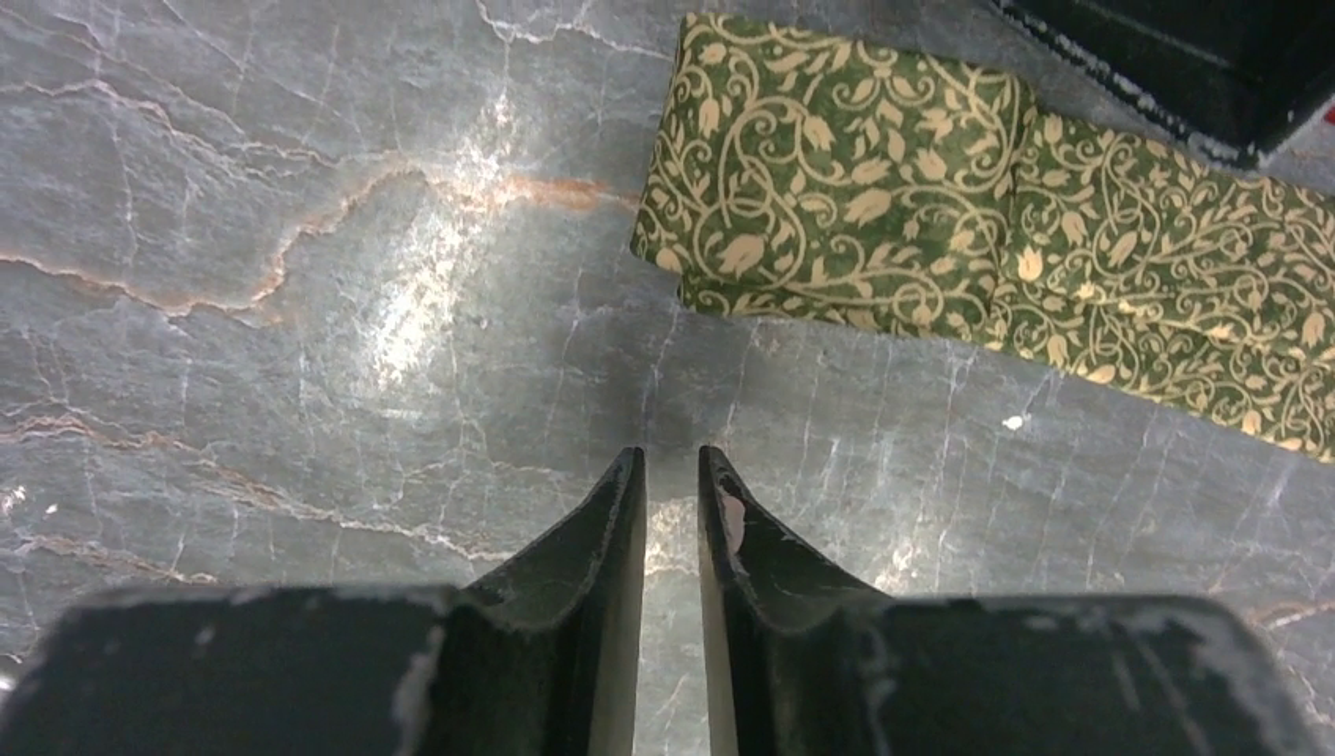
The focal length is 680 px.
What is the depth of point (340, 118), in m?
0.131
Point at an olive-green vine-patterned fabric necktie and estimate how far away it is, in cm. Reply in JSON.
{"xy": [877, 197], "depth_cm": 10.7}
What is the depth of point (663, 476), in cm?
15.9
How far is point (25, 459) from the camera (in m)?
0.143
